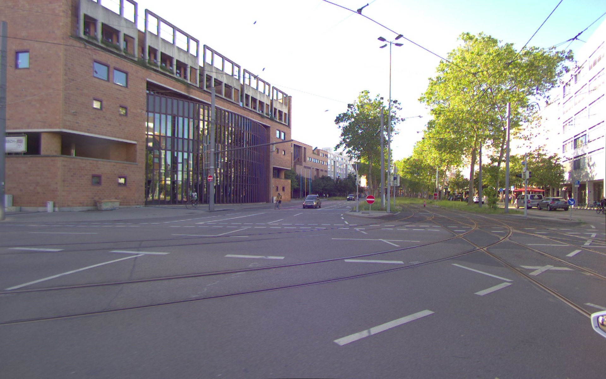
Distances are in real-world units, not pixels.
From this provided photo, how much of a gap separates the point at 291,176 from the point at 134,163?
1814 inches

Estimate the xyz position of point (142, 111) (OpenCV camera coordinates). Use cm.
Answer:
(-1686, -806, 3225)

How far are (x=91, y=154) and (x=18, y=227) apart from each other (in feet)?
63.9

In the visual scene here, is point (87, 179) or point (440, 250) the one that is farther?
point (87, 179)

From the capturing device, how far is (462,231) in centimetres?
1183

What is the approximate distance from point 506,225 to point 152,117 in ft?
109

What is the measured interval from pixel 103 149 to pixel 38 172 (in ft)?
22.8

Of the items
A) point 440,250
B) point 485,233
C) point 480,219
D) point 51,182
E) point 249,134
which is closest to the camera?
point 440,250

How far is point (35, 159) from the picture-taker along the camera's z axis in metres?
25.8

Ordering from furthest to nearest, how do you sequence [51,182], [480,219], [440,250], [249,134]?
[249,134]
[51,182]
[480,219]
[440,250]

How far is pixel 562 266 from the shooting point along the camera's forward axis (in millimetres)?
6300

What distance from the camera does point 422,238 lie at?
9762mm

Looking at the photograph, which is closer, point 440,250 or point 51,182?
point 440,250

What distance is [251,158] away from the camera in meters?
44.7

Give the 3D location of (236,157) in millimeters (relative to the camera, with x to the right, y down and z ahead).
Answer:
(-9107, -4368, 41380)

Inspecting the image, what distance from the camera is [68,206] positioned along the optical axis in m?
26.0

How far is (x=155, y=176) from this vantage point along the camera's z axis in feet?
111

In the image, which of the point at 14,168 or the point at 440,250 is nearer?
the point at 440,250

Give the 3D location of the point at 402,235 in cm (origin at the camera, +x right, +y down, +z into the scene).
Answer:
(325, 139, 1040)

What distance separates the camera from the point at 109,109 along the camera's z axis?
95.8 feet

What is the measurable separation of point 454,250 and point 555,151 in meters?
67.1

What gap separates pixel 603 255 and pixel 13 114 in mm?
37587

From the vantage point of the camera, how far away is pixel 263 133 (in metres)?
50.1
